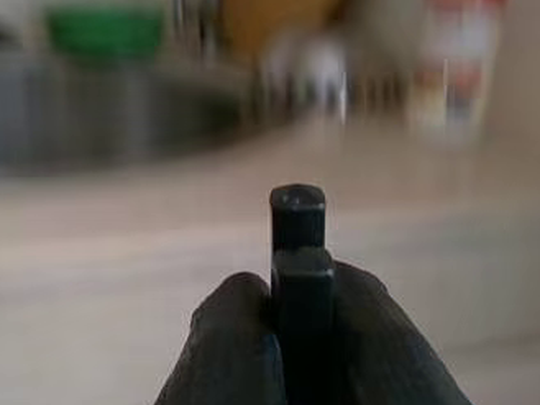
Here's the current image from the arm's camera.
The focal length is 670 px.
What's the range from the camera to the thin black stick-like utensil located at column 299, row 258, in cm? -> 8.2 centimetres
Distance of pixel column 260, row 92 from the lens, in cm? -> 54.7 centimetres
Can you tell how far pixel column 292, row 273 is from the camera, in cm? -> 7.9 centimetres
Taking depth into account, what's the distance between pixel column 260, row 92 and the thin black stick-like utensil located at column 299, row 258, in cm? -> 47.4 centimetres
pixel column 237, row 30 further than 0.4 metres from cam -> yes
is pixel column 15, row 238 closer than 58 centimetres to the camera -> yes
